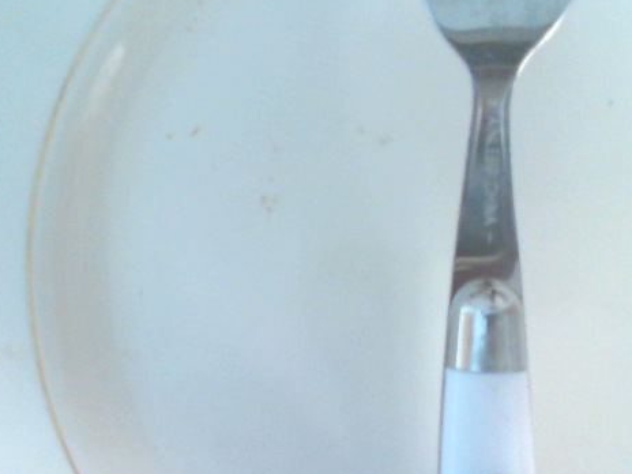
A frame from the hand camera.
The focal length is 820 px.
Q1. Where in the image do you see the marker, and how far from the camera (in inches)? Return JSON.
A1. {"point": null, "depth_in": null}

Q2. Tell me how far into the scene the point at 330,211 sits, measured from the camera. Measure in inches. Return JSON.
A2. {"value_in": 6.3}

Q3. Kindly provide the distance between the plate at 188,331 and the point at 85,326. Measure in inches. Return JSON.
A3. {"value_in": 0.8}

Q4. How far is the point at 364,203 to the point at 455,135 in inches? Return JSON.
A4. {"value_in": 0.9}

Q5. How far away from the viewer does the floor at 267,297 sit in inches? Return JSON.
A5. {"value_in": null}

